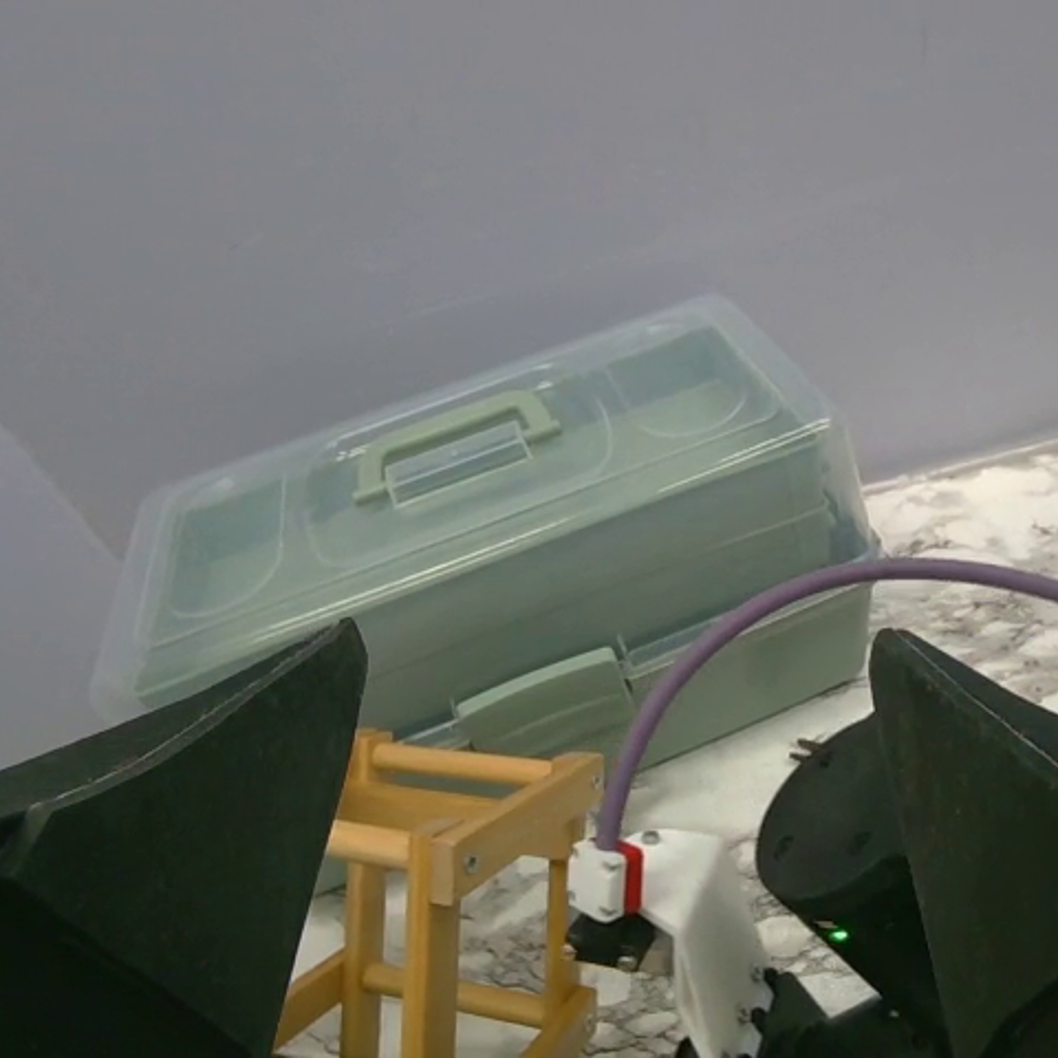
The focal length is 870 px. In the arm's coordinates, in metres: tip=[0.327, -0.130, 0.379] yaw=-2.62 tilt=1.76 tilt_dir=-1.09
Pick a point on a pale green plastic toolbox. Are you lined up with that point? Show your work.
Pale green plastic toolbox: at (494, 530)
Where the gripper would land if it went straight down: (741, 1032)
Gap right in the picture: about -0.106 m
Gap up in the picture: about 0.242 m
Picture right, in the arm's axes = (cos(yaw), sin(yaw)) = (cos(-2.62), sin(-2.62)) = (-0.867, -0.498)
Picture up, in the arm's axes = (-sin(yaw), cos(yaw)) = (0.498, -0.867)
Move = gap right * picture right + gap up * picture up = -0.106 * (-0.867, -0.498) + 0.242 * (0.498, -0.867) = (0.212, -0.157) m
New position = tip + move = (0.327, -0.130) + (0.212, -0.157) = (0.539, -0.287) m
Length of the move = sqrt(0.212^2 + (-0.157)^2) = 0.264 m
Lined up (within 0.02 m)? 0.264 >= 0.02, so no
